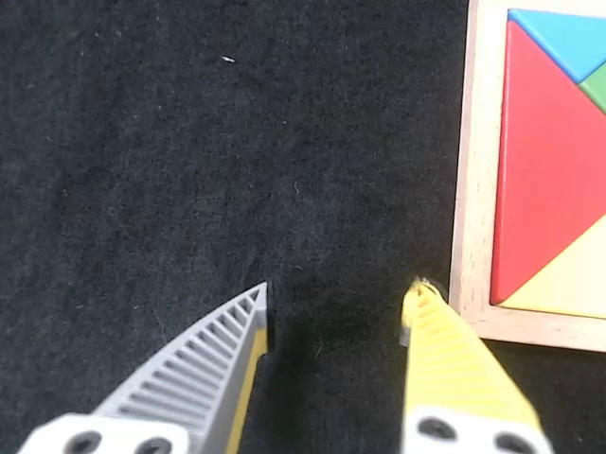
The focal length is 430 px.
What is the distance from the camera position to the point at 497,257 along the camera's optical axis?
0.466 ft

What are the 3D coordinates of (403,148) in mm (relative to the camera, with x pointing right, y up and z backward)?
(38, 25, -148)

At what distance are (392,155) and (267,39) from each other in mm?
62

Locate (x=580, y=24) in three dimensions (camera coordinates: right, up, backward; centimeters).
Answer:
(10.2, 7.0, -15.2)

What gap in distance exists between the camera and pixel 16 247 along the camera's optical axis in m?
0.143

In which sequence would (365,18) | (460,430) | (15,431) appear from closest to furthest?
(460,430) < (15,431) < (365,18)

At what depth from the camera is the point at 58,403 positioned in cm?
13.8

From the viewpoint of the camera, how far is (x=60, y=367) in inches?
5.46

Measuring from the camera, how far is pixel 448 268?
0.142m

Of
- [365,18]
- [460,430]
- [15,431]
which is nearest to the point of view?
[460,430]

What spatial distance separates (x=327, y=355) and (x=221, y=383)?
58 millimetres

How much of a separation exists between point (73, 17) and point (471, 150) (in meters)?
0.147

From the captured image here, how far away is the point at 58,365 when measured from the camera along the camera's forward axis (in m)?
0.139

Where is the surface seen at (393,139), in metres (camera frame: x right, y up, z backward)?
(0.035, 0.028, -0.149)

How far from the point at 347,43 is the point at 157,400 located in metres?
0.130

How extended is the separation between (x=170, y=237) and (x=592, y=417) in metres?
0.147

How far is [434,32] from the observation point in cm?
15.8

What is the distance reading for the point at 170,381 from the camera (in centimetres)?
8.7

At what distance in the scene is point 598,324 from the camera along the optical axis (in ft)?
0.454

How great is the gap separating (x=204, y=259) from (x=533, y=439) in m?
0.102

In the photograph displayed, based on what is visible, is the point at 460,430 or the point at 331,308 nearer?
the point at 460,430

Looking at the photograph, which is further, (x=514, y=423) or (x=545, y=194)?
(x=545, y=194)
